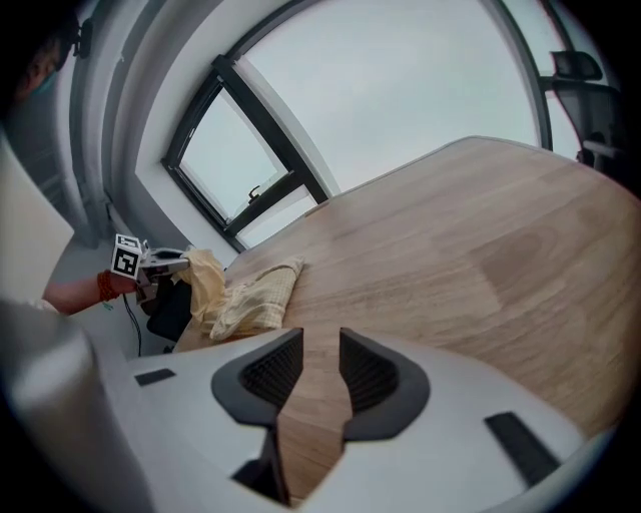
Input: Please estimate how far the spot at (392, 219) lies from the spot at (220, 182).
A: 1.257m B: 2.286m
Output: A: 1.257m
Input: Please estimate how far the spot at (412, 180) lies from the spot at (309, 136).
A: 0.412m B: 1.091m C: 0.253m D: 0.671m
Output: D: 0.671m
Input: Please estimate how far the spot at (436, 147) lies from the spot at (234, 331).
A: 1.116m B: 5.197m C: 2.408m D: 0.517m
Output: A: 1.116m
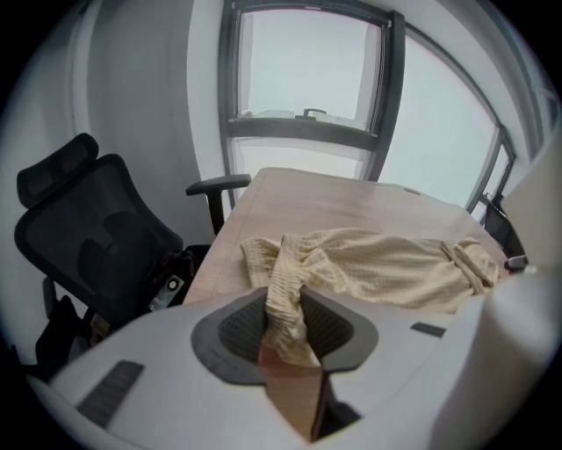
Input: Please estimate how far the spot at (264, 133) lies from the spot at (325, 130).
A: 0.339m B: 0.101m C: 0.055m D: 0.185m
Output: A: 0.339m
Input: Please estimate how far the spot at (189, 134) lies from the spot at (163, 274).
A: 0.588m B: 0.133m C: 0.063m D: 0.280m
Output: A: 0.588m
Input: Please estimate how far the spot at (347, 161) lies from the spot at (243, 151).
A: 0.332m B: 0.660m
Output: B: 0.660m
